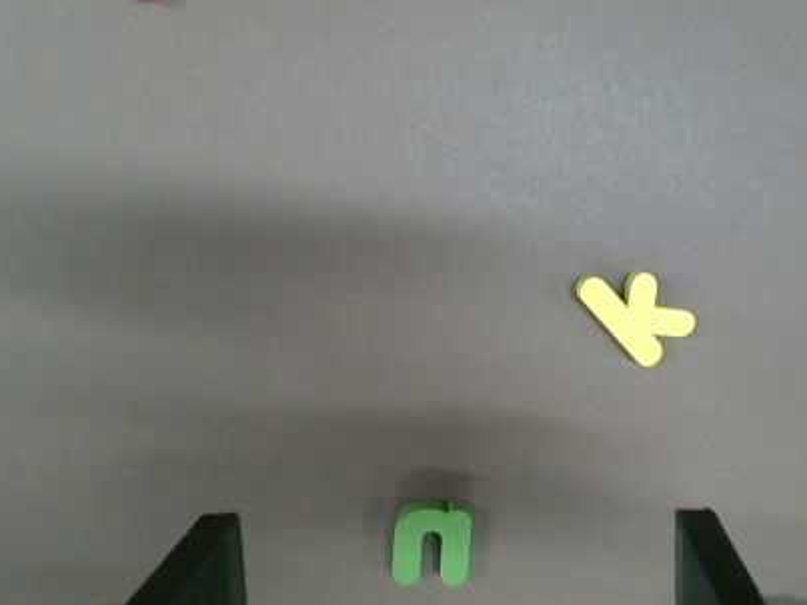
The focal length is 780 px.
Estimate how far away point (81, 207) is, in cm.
22.1
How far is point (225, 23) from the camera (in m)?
0.221
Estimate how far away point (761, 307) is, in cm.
24.4
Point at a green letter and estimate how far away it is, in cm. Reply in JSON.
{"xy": [447, 519], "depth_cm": 23.1}
